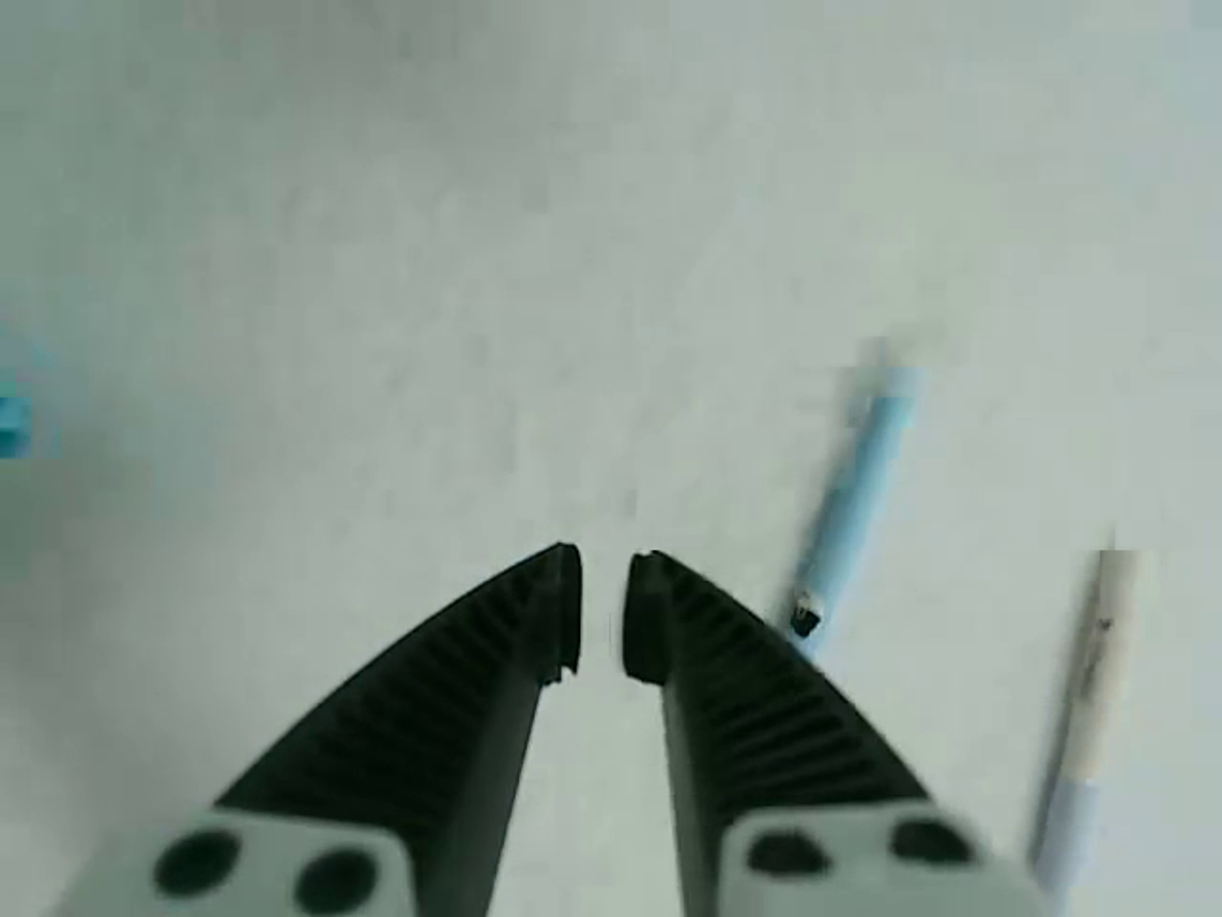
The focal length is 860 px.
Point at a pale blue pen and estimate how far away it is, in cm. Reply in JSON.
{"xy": [852, 499], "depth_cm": 26.1}
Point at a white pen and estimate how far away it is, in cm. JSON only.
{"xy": [1089, 709], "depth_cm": 27.8}
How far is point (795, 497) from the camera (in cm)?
26.1
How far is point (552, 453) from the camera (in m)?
0.25
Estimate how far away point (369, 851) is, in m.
0.07
